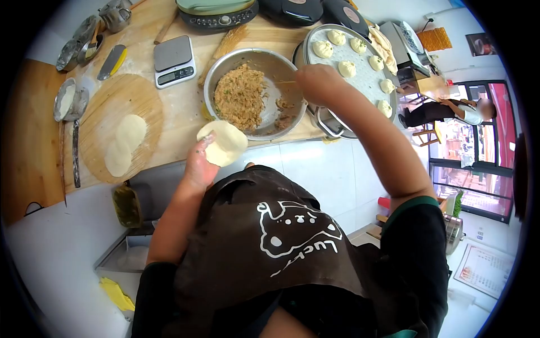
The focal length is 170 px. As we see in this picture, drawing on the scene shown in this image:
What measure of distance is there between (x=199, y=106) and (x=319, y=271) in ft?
1.64

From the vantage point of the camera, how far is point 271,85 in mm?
493

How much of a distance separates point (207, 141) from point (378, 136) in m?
0.33

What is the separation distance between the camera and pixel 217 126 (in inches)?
14.43

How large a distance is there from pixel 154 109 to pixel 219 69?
224 millimetres

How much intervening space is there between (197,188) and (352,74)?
57.1cm

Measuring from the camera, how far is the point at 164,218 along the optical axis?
318mm

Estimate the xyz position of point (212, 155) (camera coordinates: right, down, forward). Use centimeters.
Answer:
(-11.7, -5.0, 38.9)

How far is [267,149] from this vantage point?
1.36 metres

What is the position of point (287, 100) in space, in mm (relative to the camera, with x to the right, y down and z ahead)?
(75, -233, 485)

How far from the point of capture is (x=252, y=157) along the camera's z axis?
134.9cm

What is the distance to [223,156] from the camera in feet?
1.32

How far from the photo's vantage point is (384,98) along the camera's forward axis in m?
0.53

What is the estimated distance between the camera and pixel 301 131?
53.2 cm

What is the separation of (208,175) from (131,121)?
0.32 meters

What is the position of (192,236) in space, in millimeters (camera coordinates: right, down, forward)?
(-94, 79, 208)

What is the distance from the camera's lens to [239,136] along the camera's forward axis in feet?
1.24
